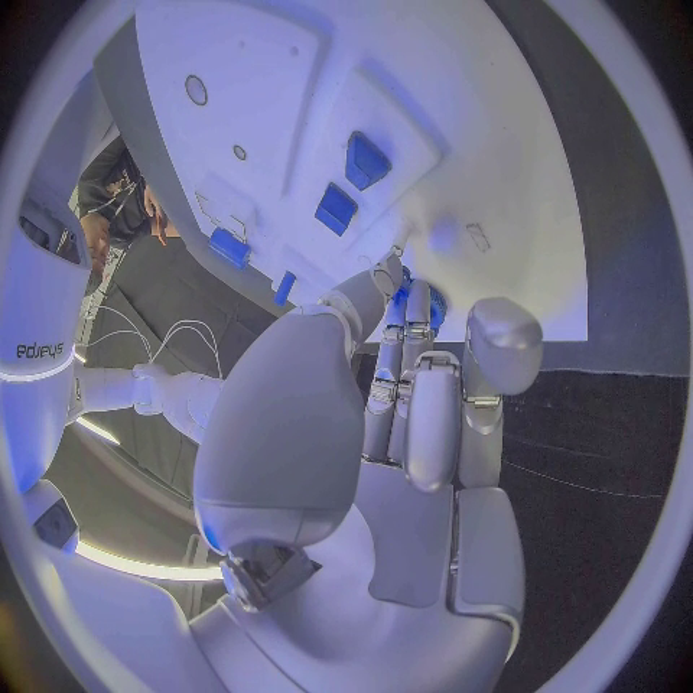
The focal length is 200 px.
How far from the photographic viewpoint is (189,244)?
0.463 meters

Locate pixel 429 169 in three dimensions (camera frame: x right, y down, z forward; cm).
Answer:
(3.9, -7.1, 7.7)

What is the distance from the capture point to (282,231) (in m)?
0.191

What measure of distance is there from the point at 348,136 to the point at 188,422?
0.442 metres

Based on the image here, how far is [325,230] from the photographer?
0.516 feet

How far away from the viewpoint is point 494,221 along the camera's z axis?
85 mm

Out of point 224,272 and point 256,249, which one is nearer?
point 256,249

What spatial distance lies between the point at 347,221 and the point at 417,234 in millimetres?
50

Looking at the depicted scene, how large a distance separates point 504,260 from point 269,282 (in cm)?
40.3

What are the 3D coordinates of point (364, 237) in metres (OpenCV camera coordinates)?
(0.012, -0.072, 0.150)

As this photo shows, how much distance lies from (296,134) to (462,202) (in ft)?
0.330

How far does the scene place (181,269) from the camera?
0.980 m

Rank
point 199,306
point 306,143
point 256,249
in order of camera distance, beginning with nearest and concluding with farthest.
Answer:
1. point 306,143
2. point 256,249
3. point 199,306

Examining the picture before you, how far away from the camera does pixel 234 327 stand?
1.134 metres

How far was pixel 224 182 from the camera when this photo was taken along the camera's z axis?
0.483 ft

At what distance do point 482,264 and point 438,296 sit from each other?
4.9 cm

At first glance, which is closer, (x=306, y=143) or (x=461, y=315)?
(x=306, y=143)

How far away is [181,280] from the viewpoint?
978 millimetres

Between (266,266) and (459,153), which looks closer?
(459,153)

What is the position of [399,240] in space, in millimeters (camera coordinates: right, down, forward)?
(34, -60, 126)

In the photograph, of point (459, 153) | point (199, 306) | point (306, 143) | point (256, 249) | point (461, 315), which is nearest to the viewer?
point (459, 153)

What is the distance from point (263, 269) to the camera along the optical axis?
318 millimetres

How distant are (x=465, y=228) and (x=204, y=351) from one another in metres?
1.350
